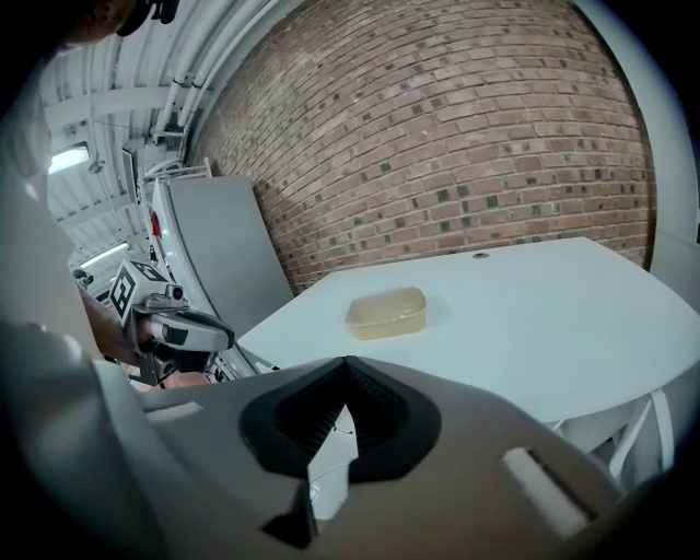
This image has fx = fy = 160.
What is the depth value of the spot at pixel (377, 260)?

791 mm

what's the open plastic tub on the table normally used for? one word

Storage

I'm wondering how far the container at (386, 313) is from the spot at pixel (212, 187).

1076 mm

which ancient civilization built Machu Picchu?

The Inca

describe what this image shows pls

A wide-angle gripper camera view of a white table with a shallow yellowish container on it, in front of a brick wall, with another handheld device carrying a black and white marker off to the left.

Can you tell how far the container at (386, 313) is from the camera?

388 mm

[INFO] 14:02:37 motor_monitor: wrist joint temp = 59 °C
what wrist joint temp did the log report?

59 °C

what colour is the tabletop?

White

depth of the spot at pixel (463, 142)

424 mm

